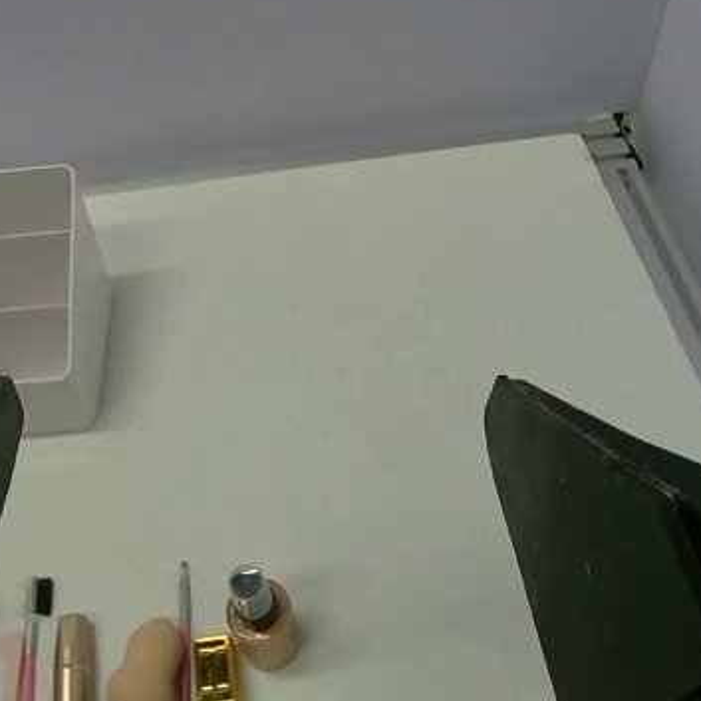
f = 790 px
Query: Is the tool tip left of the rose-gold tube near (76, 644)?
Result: No
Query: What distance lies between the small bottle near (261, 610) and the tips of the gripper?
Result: About 11.5 inches
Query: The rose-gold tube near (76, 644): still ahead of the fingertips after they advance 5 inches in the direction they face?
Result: No
